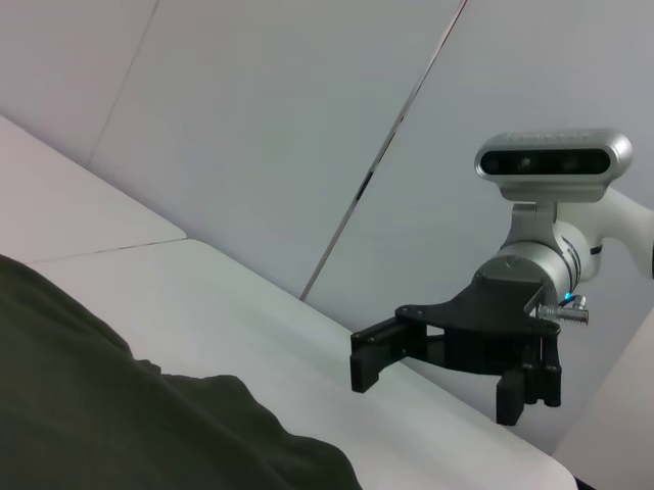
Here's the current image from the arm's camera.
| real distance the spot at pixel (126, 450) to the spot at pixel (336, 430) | 0.213 m. |
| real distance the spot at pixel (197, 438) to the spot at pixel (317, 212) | 0.419 m. |
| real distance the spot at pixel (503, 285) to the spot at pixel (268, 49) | 0.498 m. |
